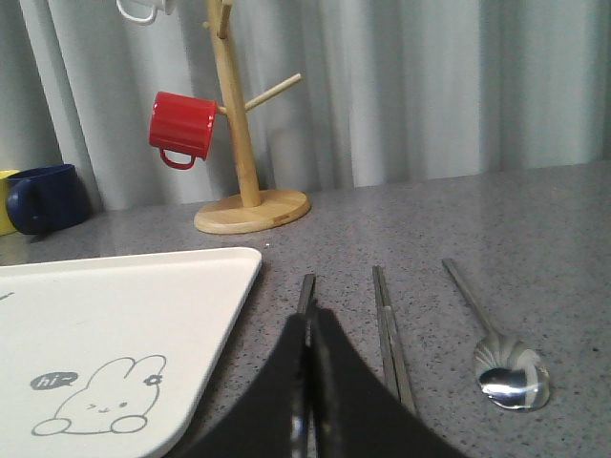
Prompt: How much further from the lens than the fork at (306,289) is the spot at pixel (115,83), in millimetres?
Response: 283 mm

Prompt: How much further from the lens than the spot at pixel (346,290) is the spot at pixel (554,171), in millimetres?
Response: 244 mm

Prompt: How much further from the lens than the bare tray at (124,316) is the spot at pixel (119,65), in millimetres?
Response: 283 mm

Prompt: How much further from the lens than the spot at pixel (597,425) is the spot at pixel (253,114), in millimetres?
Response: 437 mm

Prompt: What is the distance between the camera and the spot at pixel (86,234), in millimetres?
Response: 617 mm

